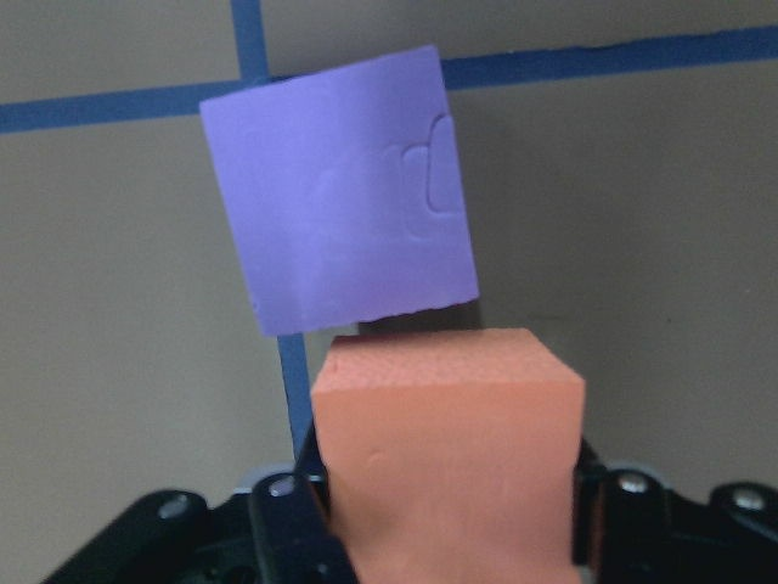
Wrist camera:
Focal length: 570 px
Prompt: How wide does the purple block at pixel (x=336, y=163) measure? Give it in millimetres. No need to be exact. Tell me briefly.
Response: 58 mm wide.

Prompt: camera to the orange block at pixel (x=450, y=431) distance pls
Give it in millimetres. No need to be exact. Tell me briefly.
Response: Approximately 118 mm.

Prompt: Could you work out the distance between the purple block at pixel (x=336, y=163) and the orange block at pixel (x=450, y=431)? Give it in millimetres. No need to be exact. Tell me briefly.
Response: roughly 67 mm

